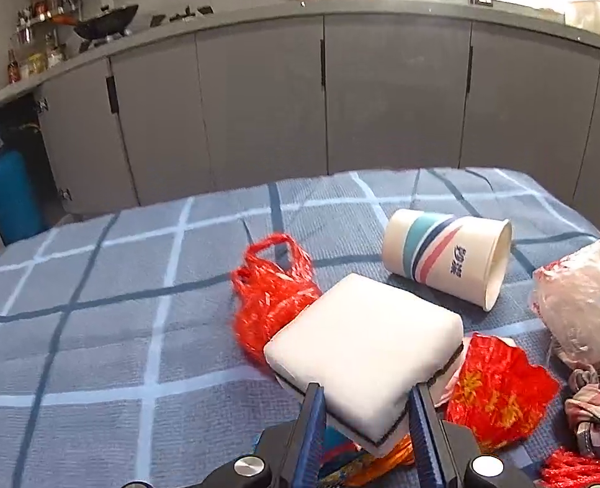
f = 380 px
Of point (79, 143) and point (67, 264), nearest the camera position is point (67, 264).
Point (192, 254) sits 35.6 cm from the camera.
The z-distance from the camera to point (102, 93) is 127.9 cm.
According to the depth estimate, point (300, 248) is 31.5 cm from the camera.
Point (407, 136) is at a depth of 113.9 cm.
